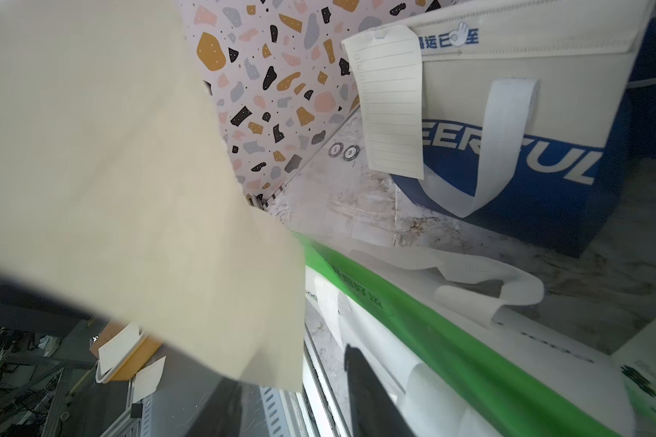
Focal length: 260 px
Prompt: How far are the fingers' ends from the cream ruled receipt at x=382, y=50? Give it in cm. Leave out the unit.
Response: 24.5

